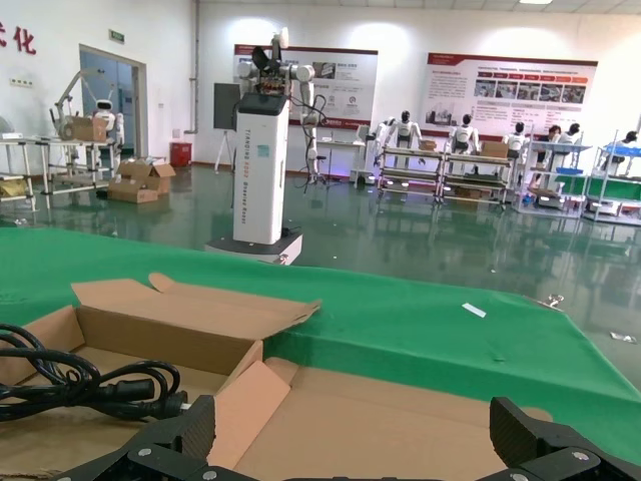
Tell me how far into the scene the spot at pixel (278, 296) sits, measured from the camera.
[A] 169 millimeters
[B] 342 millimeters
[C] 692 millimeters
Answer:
C
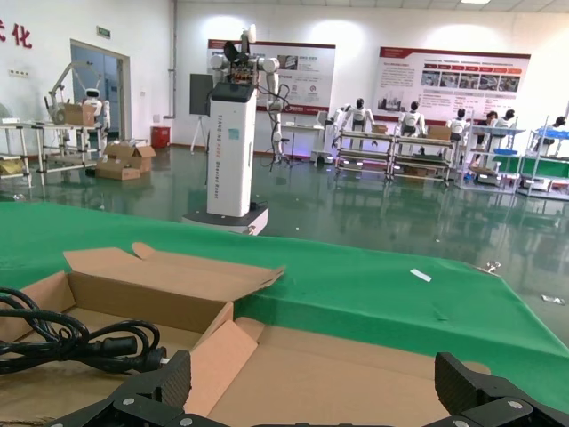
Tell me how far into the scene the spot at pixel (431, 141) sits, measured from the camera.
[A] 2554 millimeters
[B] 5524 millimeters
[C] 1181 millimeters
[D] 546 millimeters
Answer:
B
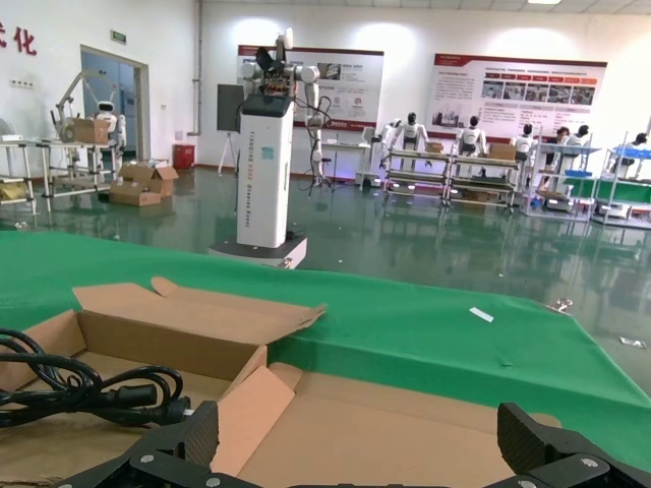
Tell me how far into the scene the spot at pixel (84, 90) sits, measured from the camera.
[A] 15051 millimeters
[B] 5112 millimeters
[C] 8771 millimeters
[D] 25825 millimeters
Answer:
B
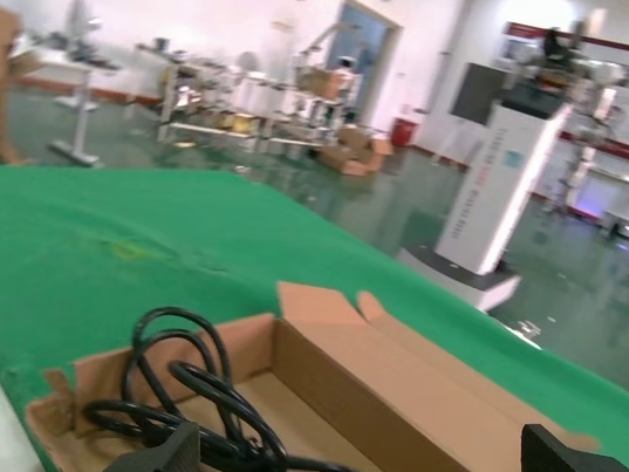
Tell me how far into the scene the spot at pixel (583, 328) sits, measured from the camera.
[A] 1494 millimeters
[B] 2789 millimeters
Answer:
B
